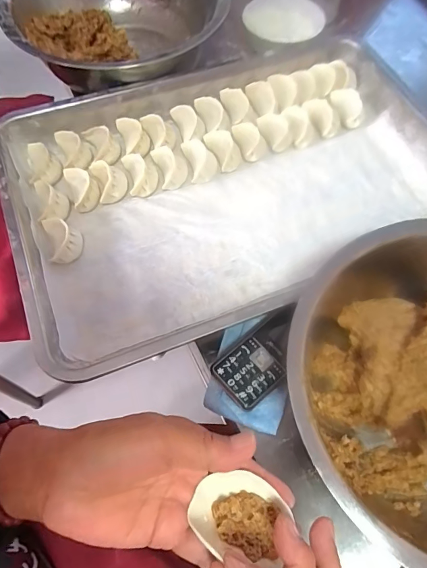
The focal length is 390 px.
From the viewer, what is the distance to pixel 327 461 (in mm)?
253

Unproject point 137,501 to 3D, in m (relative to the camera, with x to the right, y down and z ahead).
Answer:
(-0.045, 0.133, 0.221)

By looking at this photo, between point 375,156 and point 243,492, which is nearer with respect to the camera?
point 243,492

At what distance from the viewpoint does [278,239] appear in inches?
17.53

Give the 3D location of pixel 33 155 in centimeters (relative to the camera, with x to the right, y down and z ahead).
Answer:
(-22.0, -15.2, 49.3)

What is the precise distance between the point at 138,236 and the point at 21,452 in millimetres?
274

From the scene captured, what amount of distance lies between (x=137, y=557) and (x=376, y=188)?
468 mm

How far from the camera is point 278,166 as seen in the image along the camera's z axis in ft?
1.621

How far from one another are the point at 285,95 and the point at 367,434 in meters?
0.423

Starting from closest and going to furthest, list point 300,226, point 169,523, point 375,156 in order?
point 169,523 → point 300,226 → point 375,156

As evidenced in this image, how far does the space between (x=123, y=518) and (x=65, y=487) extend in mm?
41

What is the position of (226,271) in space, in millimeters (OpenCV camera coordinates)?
(15, -9, 421)

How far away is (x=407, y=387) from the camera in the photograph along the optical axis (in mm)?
300

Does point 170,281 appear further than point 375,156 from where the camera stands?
No

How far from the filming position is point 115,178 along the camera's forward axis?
0.456m

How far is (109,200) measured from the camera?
0.457m

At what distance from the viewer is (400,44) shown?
2.038ft

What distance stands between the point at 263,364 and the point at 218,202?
209 mm

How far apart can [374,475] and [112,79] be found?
509 mm

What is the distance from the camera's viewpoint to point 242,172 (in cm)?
48.8

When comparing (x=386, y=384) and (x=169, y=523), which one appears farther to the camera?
(x=386, y=384)

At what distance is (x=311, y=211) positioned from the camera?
18.17 inches

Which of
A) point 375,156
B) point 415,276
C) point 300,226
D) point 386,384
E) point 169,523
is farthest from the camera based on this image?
point 375,156
